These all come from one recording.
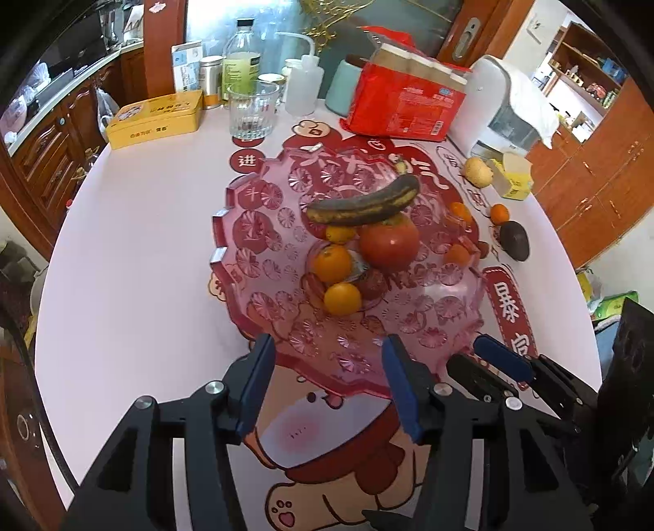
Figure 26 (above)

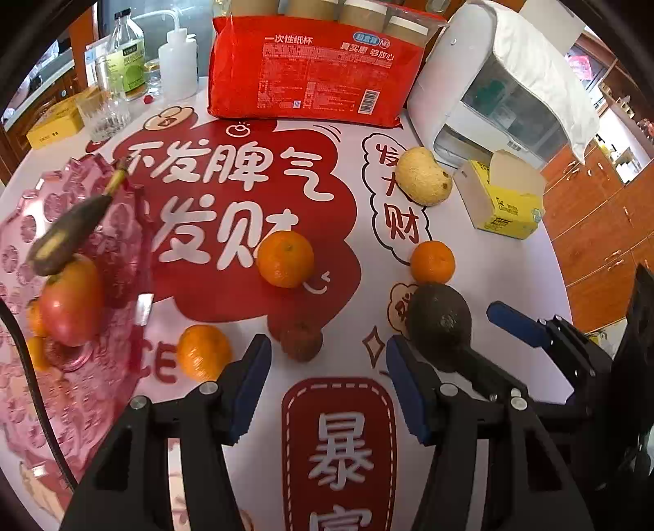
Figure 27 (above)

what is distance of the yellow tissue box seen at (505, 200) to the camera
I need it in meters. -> 0.264 m
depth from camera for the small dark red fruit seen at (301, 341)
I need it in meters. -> 0.168 m
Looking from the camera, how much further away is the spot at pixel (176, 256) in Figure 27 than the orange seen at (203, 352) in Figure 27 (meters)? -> 0.053 m
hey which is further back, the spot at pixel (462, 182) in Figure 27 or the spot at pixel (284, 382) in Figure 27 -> the spot at pixel (462, 182) in Figure 27
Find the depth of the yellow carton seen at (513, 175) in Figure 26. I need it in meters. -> 0.458 m
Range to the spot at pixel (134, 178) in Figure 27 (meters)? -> 0.211 m
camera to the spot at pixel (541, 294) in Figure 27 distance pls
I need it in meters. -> 0.296 m
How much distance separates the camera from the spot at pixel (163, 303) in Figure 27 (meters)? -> 0.175 m
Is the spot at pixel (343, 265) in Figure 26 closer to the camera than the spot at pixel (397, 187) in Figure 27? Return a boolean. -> true
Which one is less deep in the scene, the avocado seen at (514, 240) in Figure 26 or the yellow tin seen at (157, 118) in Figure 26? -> the yellow tin
